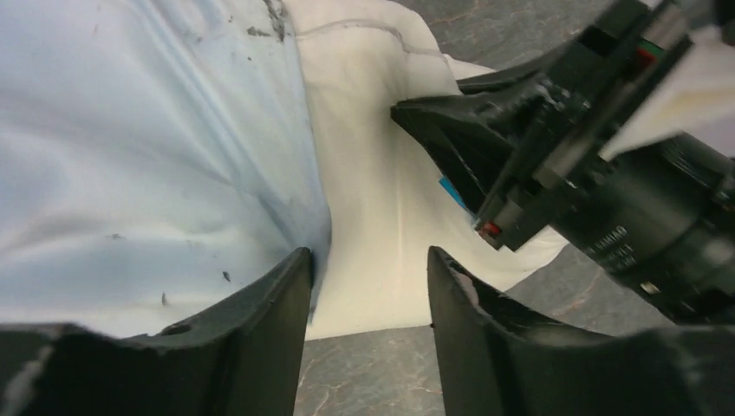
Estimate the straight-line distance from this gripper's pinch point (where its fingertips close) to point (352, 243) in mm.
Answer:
45

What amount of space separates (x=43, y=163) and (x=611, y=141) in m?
0.213

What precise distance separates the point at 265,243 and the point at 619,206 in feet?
0.453

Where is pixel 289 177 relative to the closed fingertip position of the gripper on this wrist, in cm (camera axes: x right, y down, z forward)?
(-3.5, -3.2, 1.3)

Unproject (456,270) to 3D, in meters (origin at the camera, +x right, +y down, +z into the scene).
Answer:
(0.025, 0.019, 0.114)

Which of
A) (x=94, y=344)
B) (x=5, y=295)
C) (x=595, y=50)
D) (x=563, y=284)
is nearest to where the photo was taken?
(x=94, y=344)

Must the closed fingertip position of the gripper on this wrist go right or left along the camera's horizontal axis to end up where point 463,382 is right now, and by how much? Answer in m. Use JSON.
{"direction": "right", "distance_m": 0.023}

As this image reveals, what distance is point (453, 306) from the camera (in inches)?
3.81

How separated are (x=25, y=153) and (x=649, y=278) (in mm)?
247

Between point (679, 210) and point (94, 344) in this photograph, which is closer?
point (94, 344)

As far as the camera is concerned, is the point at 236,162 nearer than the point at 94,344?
No

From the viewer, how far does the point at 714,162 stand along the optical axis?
0.123m

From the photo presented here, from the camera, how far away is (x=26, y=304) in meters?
0.151

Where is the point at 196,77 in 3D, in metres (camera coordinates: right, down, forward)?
(-0.075, -0.055, 0.157)

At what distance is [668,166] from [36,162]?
0.238 metres

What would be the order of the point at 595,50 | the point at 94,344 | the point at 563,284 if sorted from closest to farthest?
the point at 94,344, the point at 595,50, the point at 563,284

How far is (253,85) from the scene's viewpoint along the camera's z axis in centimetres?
16.0

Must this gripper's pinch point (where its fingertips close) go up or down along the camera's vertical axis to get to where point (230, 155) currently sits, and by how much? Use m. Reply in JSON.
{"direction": "up", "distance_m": 0.042}

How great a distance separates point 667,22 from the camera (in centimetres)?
11.2

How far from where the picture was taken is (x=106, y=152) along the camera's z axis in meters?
0.157

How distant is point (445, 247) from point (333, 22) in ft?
0.455

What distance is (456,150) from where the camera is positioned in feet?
0.611

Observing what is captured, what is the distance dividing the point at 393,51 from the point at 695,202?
0.135m

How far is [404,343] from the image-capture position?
0.442m

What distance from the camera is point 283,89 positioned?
16.1 centimetres

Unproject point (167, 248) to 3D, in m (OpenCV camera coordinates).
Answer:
(-0.089, 0.017, 0.161)

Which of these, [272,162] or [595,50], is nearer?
[595,50]
